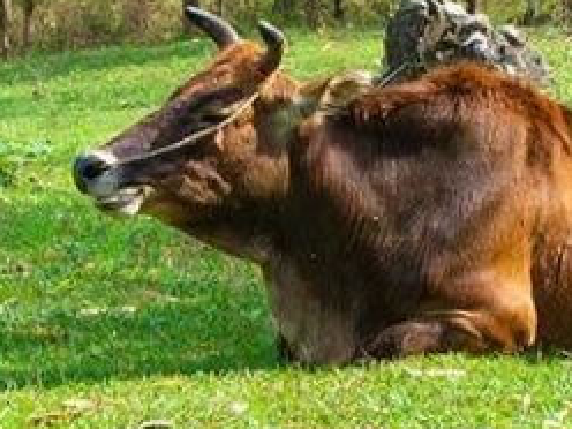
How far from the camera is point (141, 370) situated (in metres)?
10.4

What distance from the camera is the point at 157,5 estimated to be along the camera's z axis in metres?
40.5

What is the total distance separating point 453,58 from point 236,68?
472 inches

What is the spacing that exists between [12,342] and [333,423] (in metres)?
3.59

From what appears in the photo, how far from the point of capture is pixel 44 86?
31361 millimetres

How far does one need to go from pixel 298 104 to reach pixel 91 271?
3.72 metres

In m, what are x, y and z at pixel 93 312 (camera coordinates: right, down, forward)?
(-0.98, 0.50, 12.56)

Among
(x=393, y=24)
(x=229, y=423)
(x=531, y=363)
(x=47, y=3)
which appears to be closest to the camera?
(x=229, y=423)

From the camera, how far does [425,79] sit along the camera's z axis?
10.8 metres

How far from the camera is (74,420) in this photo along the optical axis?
8.55 m

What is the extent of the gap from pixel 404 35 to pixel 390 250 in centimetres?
1249

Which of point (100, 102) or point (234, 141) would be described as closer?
point (234, 141)

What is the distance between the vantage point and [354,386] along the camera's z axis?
917cm

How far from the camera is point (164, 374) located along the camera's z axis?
1012 centimetres

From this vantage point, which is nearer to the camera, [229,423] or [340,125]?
[229,423]

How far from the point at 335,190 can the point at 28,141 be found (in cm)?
1214

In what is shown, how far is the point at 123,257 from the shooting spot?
14.5 m

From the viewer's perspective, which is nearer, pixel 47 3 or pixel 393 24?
pixel 393 24

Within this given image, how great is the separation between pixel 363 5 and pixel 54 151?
20.8m

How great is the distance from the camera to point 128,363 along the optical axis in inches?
424

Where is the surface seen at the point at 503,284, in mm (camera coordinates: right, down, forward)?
(912, 296, 10199)

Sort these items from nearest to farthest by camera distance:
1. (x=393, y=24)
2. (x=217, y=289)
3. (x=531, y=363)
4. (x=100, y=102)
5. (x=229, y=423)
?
1. (x=229, y=423)
2. (x=531, y=363)
3. (x=217, y=289)
4. (x=393, y=24)
5. (x=100, y=102)

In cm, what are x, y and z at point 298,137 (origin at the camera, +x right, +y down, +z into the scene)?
(5, -33, 1053)
